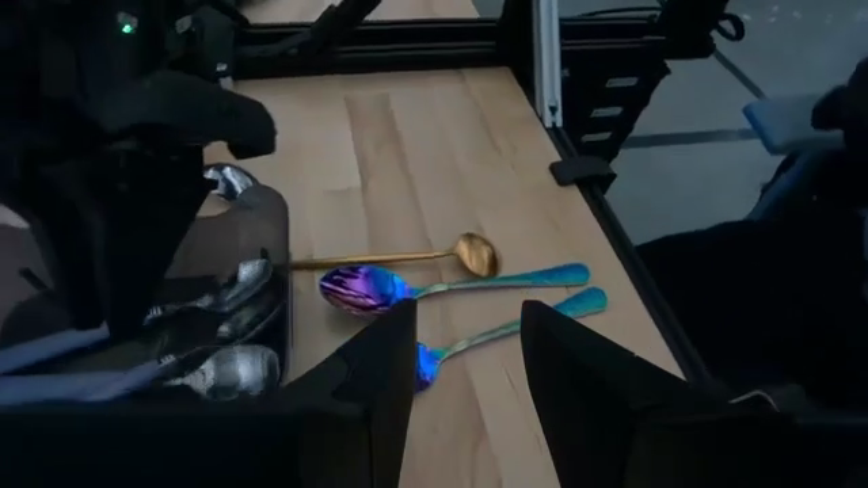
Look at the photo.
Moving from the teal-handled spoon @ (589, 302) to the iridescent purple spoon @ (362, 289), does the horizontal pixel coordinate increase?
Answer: no
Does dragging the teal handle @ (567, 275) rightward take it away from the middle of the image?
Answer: yes
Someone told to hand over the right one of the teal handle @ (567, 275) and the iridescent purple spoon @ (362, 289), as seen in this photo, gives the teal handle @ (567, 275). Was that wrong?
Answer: no
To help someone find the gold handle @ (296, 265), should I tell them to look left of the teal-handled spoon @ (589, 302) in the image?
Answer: yes
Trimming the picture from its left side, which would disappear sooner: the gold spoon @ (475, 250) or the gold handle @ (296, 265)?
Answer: the gold handle
